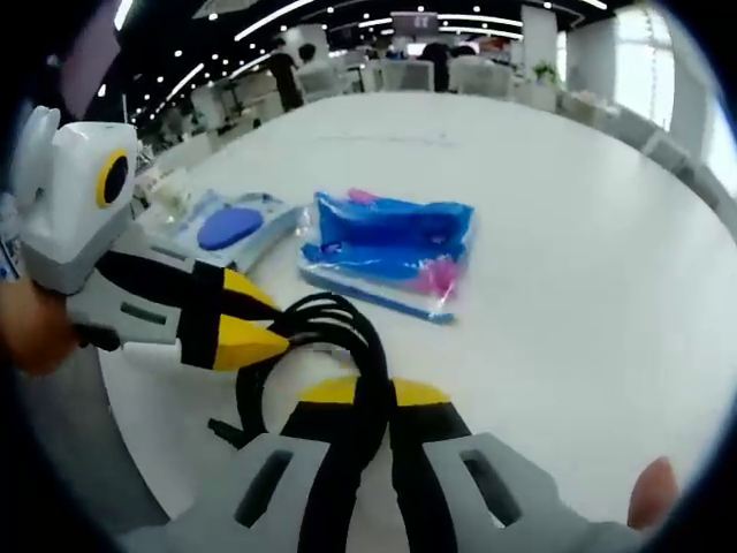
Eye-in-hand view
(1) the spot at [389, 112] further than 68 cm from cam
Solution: no
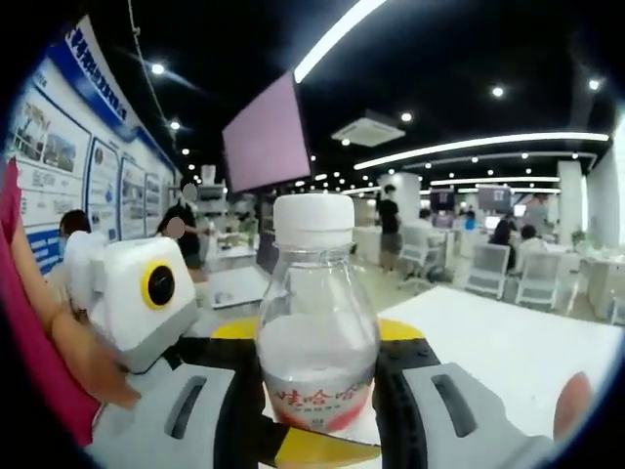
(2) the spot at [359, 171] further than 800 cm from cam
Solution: no
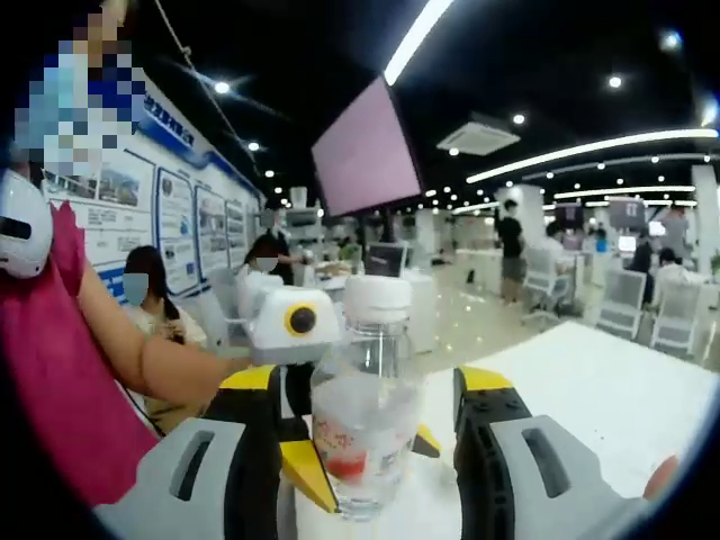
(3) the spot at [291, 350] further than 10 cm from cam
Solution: yes
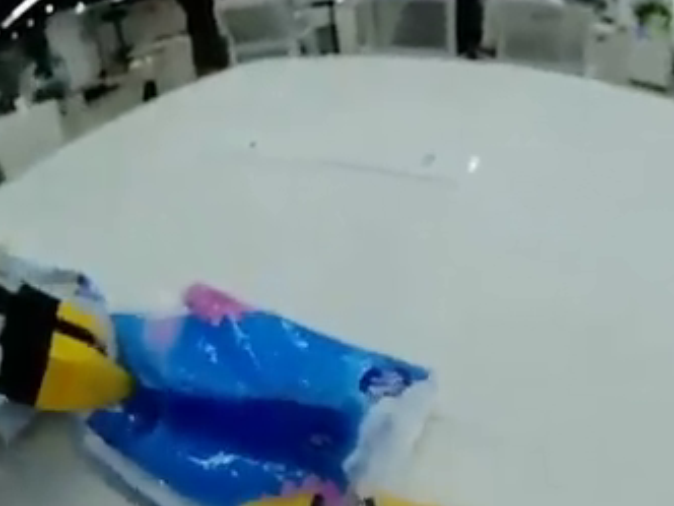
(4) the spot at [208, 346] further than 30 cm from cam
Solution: no
